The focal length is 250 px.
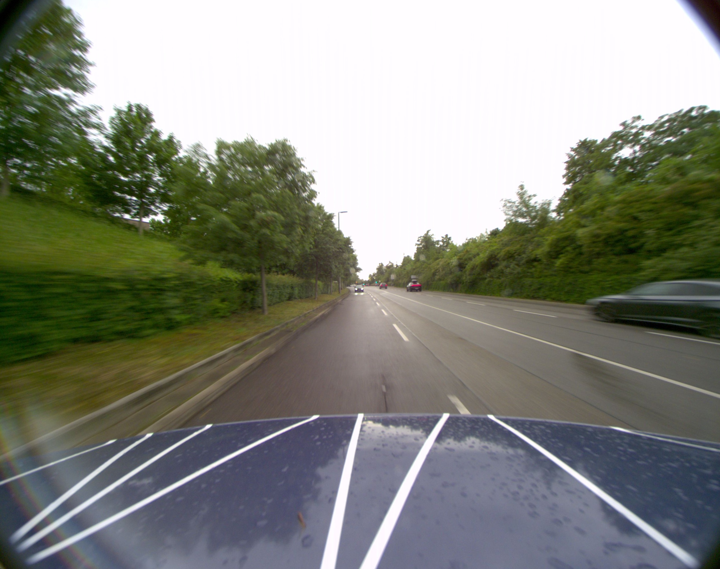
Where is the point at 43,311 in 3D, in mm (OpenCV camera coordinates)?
(-4194, 320, 3335)

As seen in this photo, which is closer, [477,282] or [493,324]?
[493,324]

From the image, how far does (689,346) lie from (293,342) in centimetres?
976

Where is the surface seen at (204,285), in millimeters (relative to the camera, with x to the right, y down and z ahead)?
(-4187, -45, 6729)

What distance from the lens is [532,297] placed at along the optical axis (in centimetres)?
1706

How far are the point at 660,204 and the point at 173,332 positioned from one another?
18784 millimetres

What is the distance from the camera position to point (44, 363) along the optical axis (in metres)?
3.45

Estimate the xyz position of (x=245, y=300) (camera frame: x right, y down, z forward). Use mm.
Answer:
(-4150, 464, 9044)

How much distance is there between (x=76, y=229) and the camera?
11.4 metres

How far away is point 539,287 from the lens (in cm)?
1649

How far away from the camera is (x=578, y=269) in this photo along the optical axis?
1440 centimetres

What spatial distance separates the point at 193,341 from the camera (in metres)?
5.65

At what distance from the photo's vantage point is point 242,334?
6850 millimetres

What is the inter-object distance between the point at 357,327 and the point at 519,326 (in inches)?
233

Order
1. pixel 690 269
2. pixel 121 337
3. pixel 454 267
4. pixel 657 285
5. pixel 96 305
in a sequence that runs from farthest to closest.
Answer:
pixel 454 267, pixel 657 285, pixel 690 269, pixel 121 337, pixel 96 305

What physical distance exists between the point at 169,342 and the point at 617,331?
40.4 ft

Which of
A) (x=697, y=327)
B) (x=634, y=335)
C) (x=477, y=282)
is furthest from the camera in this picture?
(x=477, y=282)

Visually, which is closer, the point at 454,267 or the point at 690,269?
the point at 690,269

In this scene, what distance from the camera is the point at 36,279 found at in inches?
128

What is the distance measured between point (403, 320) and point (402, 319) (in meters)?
0.30

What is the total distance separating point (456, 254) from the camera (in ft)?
120

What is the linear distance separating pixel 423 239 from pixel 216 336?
192 feet

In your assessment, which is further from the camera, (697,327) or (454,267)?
(454,267)
